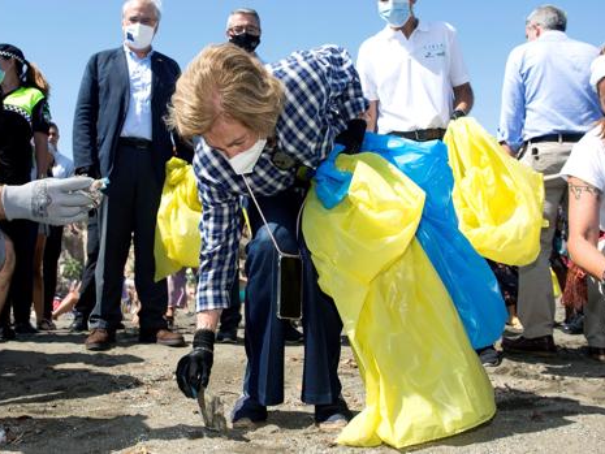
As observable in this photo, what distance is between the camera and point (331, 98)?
8.64 ft

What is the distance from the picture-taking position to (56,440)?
2492mm

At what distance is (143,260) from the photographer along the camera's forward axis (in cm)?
434

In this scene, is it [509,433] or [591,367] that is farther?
[591,367]

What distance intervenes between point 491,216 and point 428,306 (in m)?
0.56

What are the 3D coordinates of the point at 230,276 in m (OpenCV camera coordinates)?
(-0.25, 0.17, 2.64)

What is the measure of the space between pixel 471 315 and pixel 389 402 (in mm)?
465

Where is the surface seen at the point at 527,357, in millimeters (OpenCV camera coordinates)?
(1113, 644, 3777)

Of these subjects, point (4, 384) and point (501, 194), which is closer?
point (501, 194)

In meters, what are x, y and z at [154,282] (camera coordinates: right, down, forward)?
(-0.85, 0.32, 4.33)

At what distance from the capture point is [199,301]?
2570 mm

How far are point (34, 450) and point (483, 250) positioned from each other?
1668mm

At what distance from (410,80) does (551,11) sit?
0.97 m

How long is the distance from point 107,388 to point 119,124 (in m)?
1.64

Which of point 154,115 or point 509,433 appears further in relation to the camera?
point 154,115

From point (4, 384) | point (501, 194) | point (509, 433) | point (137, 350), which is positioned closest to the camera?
point (509, 433)

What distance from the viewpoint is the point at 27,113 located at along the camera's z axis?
460 centimetres

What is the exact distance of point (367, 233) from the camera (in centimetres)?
241

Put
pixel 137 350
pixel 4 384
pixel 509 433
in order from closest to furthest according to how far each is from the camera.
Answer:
pixel 509 433
pixel 4 384
pixel 137 350

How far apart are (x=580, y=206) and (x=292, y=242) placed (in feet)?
3.83

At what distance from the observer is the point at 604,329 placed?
374 centimetres

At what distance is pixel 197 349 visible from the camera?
8.02ft

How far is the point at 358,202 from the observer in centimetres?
244
